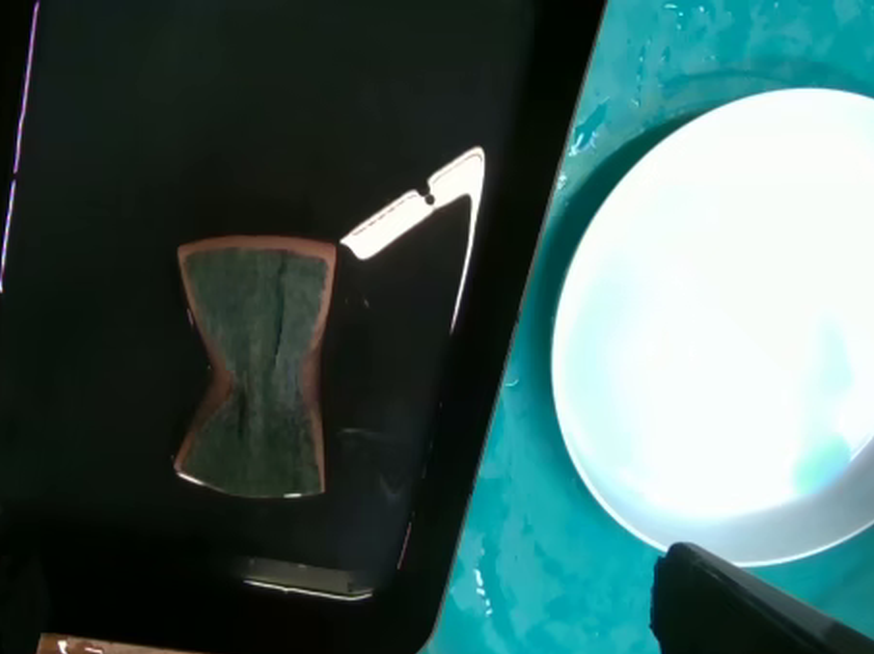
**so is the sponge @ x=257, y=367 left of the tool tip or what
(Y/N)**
Y

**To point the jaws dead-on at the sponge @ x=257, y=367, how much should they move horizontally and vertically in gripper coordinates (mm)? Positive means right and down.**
(-32, 29)

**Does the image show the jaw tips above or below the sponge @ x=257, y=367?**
below

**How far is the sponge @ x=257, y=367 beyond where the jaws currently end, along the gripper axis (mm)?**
121

